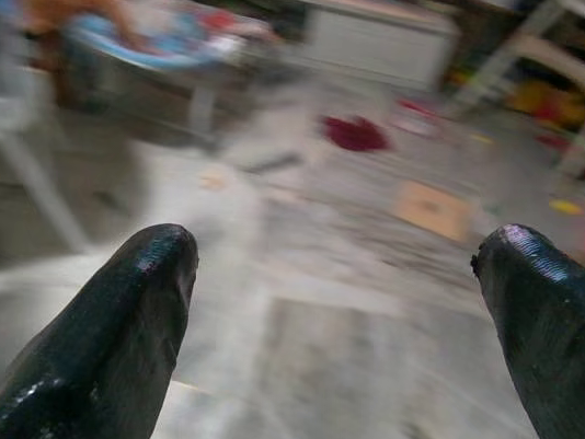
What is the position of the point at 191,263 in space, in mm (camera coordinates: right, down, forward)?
(-22, 10, 99)

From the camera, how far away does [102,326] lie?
62 mm

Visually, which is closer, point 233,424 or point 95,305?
point 95,305

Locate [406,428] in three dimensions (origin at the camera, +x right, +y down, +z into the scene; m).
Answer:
(0.218, 0.399, 0.829)

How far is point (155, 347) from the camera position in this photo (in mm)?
75

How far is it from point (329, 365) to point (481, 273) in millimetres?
833

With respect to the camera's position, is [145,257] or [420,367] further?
[420,367]

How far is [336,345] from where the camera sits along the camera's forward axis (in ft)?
3.03

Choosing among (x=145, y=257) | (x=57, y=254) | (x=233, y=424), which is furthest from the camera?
(x=57, y=254)

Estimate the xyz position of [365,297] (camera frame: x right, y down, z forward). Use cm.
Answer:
(17.0, 18.1, 102.5)

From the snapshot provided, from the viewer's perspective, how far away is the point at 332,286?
1.03 metres

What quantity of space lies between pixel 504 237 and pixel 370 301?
0.95 metres

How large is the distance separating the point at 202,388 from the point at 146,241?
2.629 ft

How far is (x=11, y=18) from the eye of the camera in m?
0.84

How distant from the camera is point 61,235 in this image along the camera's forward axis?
3.268 ft

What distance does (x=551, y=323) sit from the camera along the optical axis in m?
0.07

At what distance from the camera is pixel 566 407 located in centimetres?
7.0

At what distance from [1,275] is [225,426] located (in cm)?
54.4

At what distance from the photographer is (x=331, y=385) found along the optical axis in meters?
0.86

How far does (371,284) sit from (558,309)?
100.9 cm

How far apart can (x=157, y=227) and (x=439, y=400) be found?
0.91 m

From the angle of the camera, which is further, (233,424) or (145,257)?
(233,424)

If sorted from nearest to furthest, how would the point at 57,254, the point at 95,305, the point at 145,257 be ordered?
the point at 95,305 → the point at 145,257 → the point at 57,254
